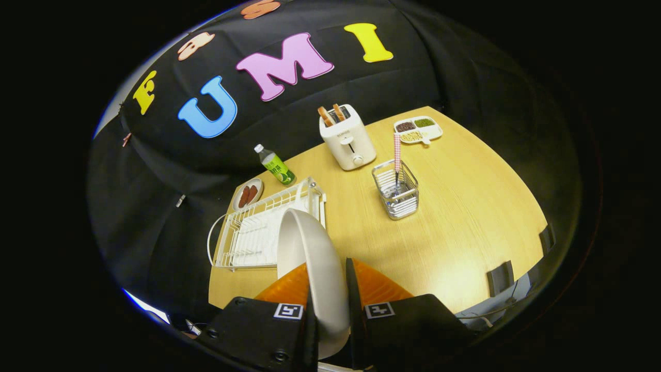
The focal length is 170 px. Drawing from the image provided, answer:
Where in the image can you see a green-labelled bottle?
(274, 164)

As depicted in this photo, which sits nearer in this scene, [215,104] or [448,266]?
[448,266]

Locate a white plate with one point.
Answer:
[310, 258]

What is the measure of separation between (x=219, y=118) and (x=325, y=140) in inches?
22.75

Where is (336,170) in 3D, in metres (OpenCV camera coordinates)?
(0.004, -0.089, 0.571)

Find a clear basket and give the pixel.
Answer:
(396, 191)

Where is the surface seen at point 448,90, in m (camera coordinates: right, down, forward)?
(0.617, -0.642, 0.584)

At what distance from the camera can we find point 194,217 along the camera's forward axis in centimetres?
82.2

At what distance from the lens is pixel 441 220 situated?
0.301 metres

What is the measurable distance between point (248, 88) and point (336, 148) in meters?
0.528

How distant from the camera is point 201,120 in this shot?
0.546m

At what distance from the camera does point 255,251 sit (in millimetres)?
481

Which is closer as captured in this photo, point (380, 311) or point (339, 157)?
point (380, 311)

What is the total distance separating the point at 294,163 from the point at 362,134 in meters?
0.411

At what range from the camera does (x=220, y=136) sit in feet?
2.134

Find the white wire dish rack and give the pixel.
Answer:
[248,237]

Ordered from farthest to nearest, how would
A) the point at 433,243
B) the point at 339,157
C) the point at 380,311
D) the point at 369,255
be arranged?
the point at 339,157, the point at 369,255, the point at 433,243, the point at 380,311

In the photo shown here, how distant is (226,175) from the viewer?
2.834 ft

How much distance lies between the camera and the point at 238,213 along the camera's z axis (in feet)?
2.107

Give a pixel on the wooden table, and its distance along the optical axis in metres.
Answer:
(465,217), 0.275 metres

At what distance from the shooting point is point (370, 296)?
7.9 cm

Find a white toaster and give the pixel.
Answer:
(347, 137)

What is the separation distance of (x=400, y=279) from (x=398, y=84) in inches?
34.43
